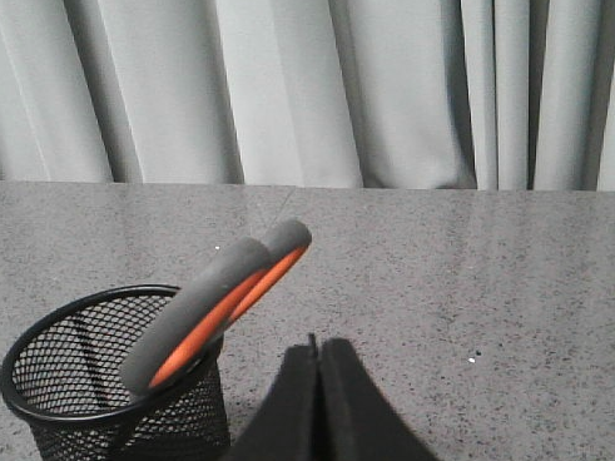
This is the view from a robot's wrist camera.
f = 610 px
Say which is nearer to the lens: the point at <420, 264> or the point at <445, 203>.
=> the point at <420, 264>
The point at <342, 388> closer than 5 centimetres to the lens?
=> no
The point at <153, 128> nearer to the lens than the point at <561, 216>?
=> no
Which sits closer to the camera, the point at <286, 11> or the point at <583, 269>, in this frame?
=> the point at <583, 269>
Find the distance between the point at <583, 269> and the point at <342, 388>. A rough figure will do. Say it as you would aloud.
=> forty-two centimetres
